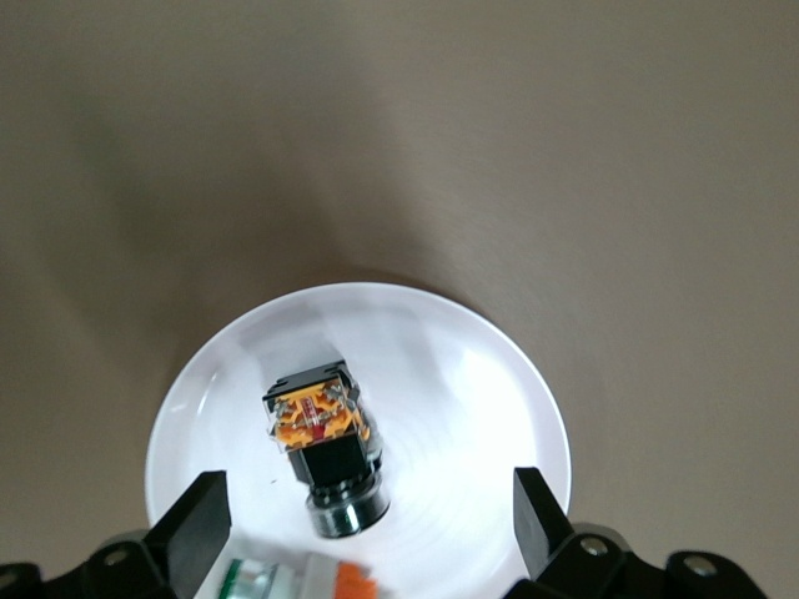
Along the hand's own axes, what displacement gets it to the pale round plate at (475,374)?
1. 4.4 cm to the right / 2.0 cm up / 5.6 cm forward
2. 4.4 cm to the left / 2.0 cm down / 5.6 cm forward
3. 4.4 cm to the right / 2.0 cm down / 5.6 cm forward
4. 4.4 cm to the left / 2.0 cm up / 5.6 cm forward
1
How far would the fingers have to move in a straight line to touch the orange switch at (323,443)?
1. 3.8 cm
2. 1.9 cm
1
